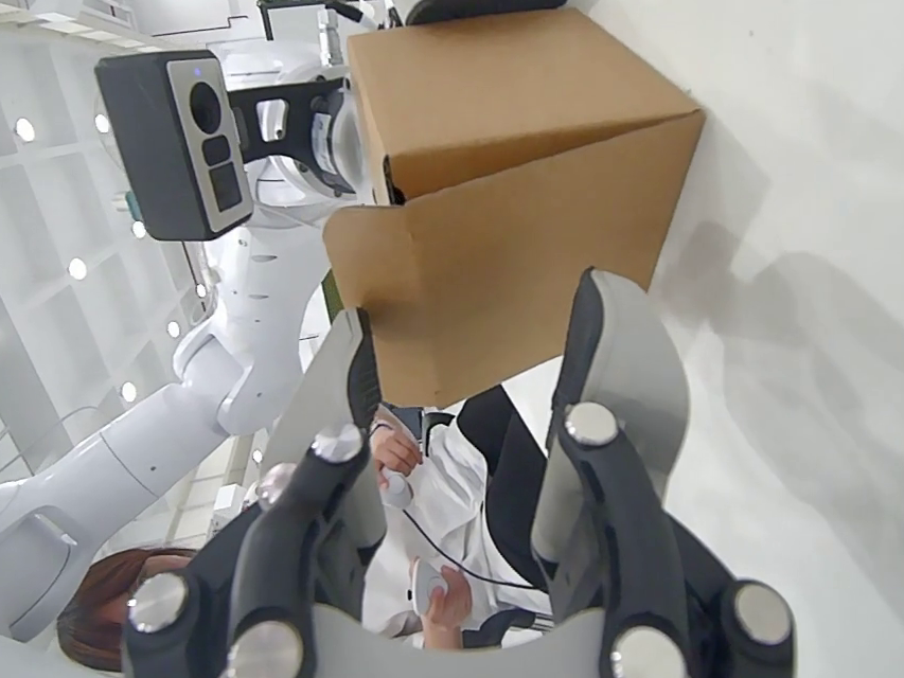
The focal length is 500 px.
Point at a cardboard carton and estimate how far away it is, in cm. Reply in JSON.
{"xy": [529, 149], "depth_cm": 11.6}
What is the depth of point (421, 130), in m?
0.116
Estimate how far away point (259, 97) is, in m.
0.246
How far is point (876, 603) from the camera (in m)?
0.102
